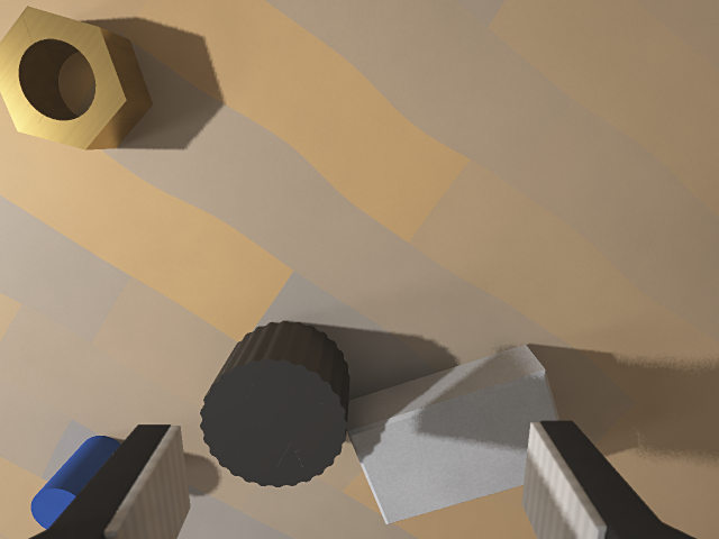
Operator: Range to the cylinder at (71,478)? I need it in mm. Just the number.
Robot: 153
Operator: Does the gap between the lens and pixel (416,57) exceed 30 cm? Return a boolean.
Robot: False
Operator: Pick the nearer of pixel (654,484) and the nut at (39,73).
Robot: nut at (39,73)
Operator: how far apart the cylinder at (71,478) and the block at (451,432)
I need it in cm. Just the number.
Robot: 12.4
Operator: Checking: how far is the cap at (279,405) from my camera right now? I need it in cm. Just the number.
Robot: 13.8
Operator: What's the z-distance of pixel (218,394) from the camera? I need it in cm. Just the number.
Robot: 13.7
